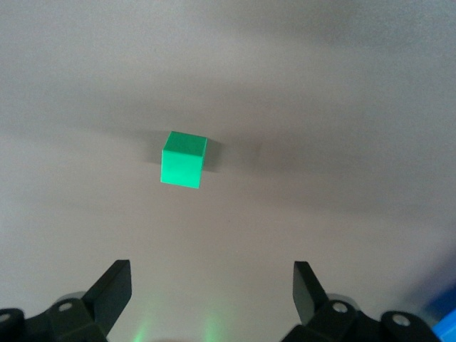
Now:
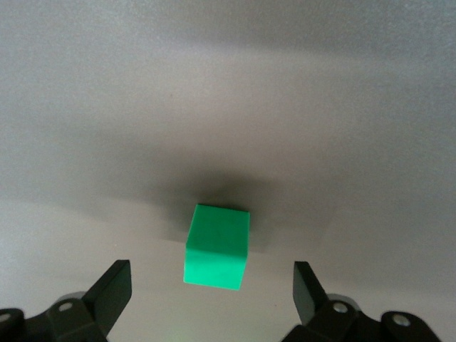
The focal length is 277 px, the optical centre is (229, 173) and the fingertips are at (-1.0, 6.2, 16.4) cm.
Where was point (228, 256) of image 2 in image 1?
[190, 155]
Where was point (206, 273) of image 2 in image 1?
[178, 174]
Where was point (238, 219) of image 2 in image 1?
[198, 140]
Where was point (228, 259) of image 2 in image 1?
[190, 158]
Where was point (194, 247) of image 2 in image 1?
[168, 150]
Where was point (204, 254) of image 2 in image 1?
[174, 154]
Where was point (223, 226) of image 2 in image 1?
[188, 145]
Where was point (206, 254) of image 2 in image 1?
[175, 154]
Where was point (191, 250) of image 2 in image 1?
[166, 151]
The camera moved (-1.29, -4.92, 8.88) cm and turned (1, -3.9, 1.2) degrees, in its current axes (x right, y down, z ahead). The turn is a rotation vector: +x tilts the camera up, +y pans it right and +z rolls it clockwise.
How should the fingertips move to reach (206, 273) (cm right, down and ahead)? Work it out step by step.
Same point in image 1: (178, 174)
Lens distortion: small
Corrected for the turn = (178, 174) rotated by (-1, 3.9, -1.2) degrees = (197, 180)
Shift in y = 180 - 273 = -93 px
Pixels from centre = 180 - 173 = 7 px
Depth = (focal length * move down - pixels from centre * move ahead) / shift = (277 * (-4.92) - 7 * 8.88) / (-93) = (-1362.84 - 62.16) / (-93) = -1425 / (-93) = 15.3 cm
Right of the camera = (x - centre x) * depth / focal length = (206 - 229) * 15.3 / 277 = -1.3 cm
Down from the camera = (y - centre y) * depth / focal length = (273 - 173) * 15.3 / 277 = 5.5 cm
Offset = (right, down, depth) - fingertips = (-1.3, 5.5, 15.3) - (-1.0, 6.2, 16.4) = (-0.3, -0.7, -1.1) cm
Would closing now pinch that exact spot? yes
